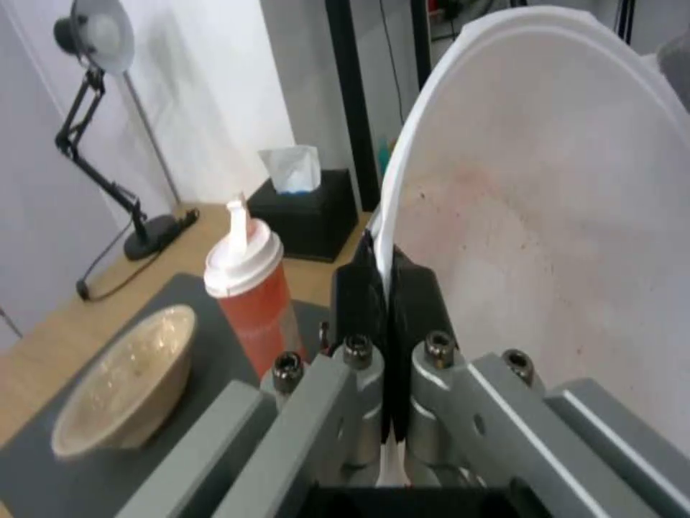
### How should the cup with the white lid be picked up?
Gently around its sides, keeping it upright.

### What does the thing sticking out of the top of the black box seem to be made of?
It seems to be made of soft, thin tissue paper.

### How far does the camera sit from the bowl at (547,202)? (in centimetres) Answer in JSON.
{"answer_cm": 20.0}

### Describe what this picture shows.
A gripper holds the rim of a large white container beside a table with a beige bowl, a red cup with a white lid, a black tissue box and a desk lamp.

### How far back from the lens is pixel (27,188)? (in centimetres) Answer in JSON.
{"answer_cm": 111.7}

